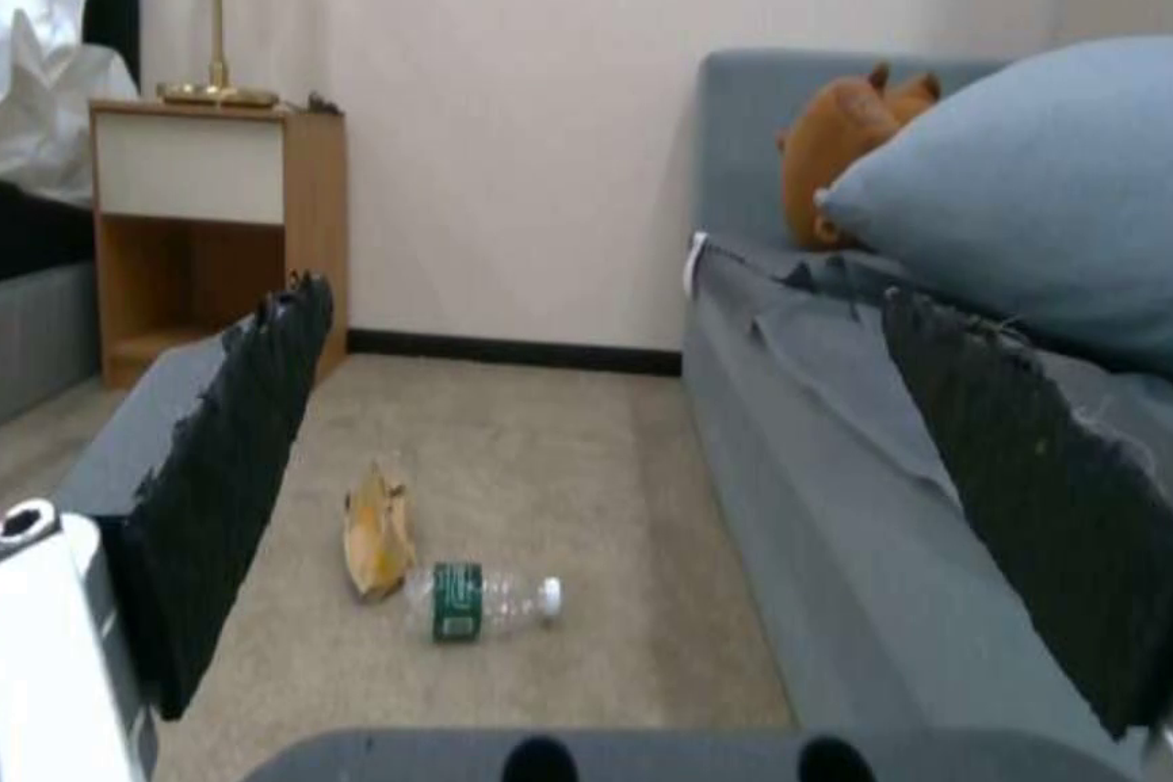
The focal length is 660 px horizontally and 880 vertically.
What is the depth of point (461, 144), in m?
1.581
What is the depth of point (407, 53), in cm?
156.3
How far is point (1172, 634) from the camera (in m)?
0.071
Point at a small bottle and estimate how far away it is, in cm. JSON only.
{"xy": [459, 603], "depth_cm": 74.3}
